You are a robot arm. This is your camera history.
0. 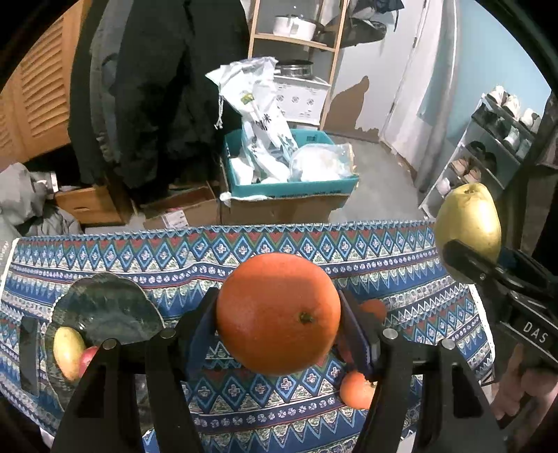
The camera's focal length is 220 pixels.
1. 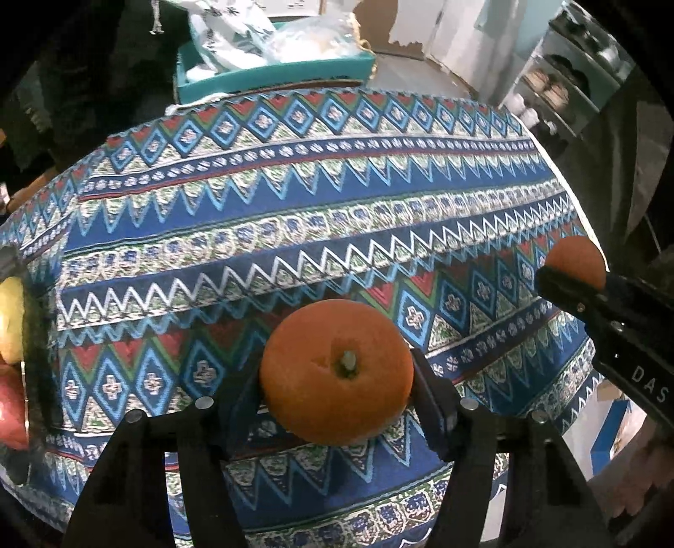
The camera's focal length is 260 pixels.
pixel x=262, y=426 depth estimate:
13.2 cm
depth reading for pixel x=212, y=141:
19.2 cm
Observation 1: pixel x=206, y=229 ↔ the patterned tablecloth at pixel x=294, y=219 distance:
6.7 cm
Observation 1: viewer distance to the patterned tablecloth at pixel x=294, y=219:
18.9 cm
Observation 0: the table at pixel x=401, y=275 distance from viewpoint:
37.3 cm
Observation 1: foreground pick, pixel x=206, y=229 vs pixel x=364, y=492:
Pixel x=364, y=492
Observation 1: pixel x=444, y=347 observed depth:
17.0 cm
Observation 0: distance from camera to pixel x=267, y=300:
8.5 cm
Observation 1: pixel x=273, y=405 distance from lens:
8.4 cm
